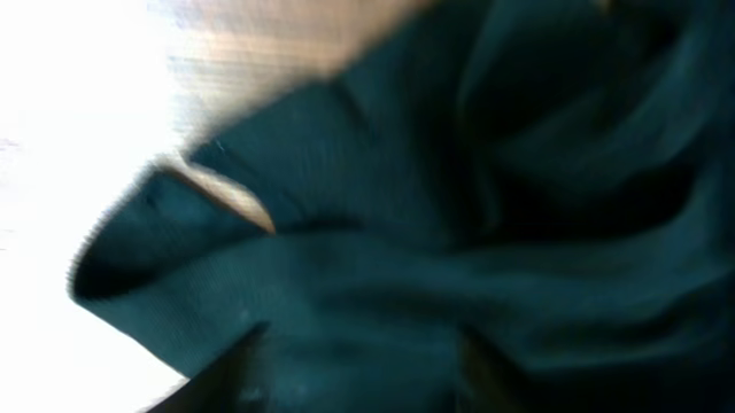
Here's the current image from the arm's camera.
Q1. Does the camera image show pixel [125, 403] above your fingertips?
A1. No.

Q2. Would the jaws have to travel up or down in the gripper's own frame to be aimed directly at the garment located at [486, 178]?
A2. In the gripper frame, pointing straight at the garment located at [486, 178] requires the gripper to move up.

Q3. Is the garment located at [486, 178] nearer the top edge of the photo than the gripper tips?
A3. Yes.

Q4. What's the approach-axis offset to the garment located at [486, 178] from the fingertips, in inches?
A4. The garment located at [486, 178] lies ahead of the gripper tips, along the gripper axis, by 2.2 in.

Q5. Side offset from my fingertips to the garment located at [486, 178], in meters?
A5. The side offset from the fingertips to the garment located at [486, 178] works out to 0.044 m right.

